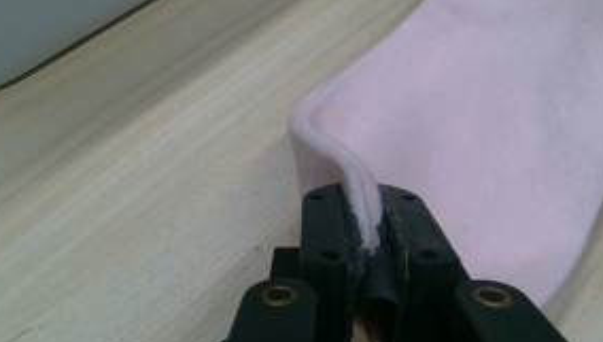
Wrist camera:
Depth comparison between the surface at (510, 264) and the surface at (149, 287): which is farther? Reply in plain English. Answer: It's the surface at (149, 287).
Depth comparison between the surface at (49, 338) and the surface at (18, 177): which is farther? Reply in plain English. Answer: It's the surface at (18, 177).
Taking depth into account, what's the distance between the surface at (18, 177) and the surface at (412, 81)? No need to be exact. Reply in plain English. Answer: About 13 centimeters, straight-line.
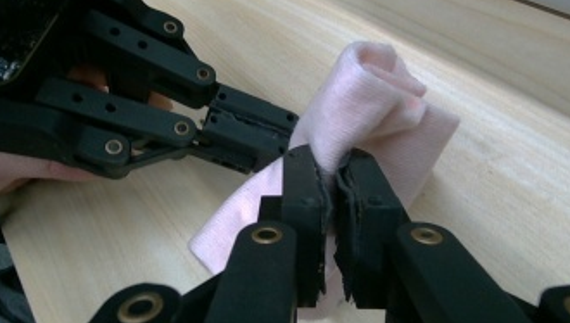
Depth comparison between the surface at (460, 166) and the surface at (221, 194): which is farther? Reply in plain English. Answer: It's the surface at (221, 194).
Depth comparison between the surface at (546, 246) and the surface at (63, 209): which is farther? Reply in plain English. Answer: It's the surface at (63, 209).
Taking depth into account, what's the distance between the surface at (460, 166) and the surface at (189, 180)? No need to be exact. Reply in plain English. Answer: About 12 centimeters, straight-line.
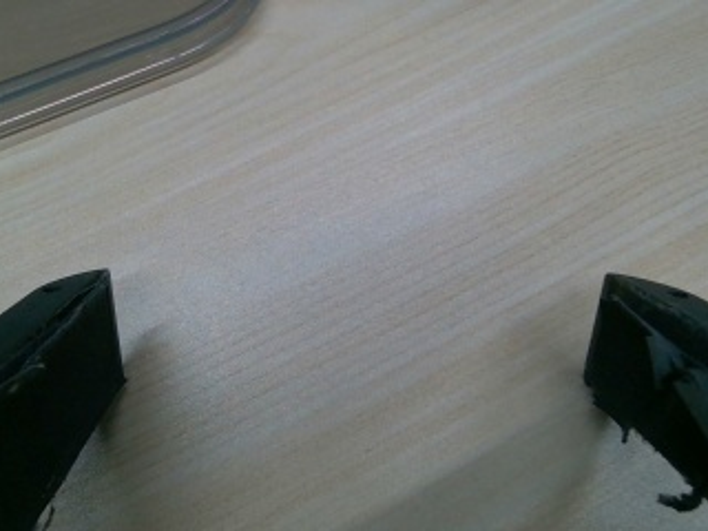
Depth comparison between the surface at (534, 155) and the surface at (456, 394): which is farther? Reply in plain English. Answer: It's the surface at (534, 155).
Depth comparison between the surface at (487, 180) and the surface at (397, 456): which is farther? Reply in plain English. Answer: It's the surface at (487, 180).
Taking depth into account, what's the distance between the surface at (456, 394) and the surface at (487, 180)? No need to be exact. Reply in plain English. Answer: About 5 centimeters, straight-line.
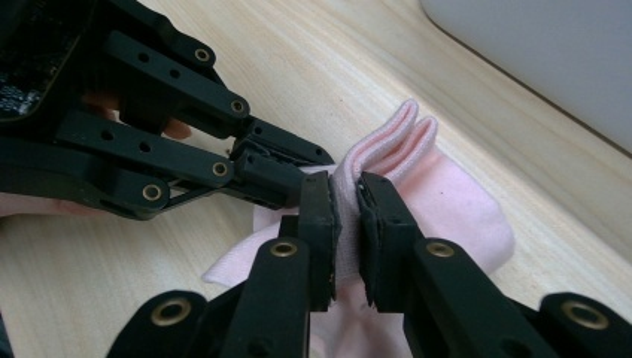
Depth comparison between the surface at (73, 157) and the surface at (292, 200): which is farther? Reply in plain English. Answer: It's the surface at (292, 200).
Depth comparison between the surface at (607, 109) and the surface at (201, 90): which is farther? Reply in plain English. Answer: It's the surface at (607, 109).
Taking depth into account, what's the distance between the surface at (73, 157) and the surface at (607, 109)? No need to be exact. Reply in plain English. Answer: About 20 centimeters, straight-line.
